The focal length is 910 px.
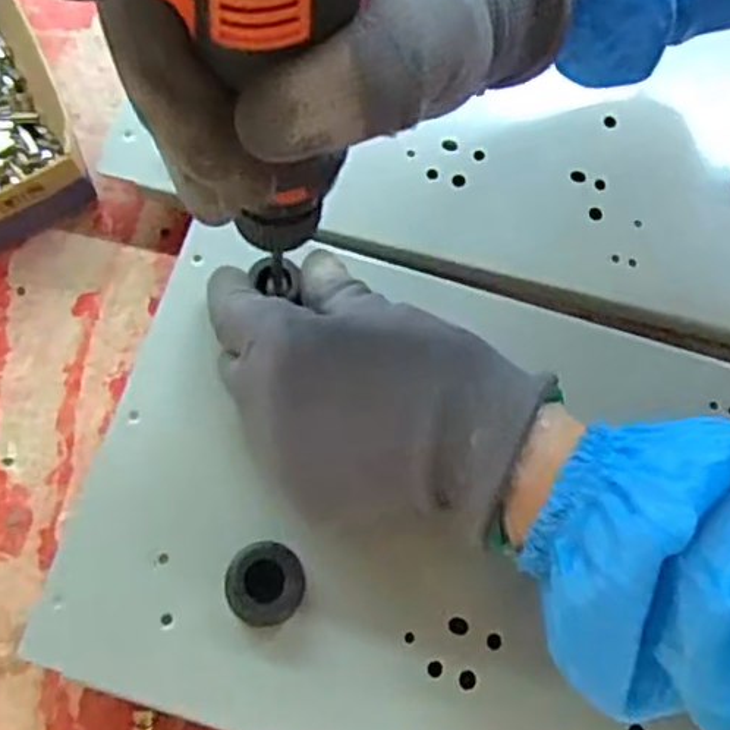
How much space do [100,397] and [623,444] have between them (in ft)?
0.78

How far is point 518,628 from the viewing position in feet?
1.25

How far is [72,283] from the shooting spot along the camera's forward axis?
1.434 feet

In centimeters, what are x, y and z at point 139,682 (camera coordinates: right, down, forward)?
(-8.5, 11.6, 36.5)

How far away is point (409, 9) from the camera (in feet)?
0.63

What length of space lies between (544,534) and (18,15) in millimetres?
368

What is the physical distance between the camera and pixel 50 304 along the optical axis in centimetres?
43.4

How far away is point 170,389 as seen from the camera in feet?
1.30

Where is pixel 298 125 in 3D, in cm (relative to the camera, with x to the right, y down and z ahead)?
(-1.4, -5.1, 18.7)

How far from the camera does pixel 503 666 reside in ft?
1.24

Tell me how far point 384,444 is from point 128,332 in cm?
16.3

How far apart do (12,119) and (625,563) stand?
351mm

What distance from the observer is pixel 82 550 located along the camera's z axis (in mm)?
377

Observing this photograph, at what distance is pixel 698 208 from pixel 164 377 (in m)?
0.26

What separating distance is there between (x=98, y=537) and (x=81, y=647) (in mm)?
40

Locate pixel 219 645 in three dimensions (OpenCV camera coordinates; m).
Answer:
(-0.056, 0.104, 0.369)

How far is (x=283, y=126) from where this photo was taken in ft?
0.62

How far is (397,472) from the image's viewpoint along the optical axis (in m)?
0.34
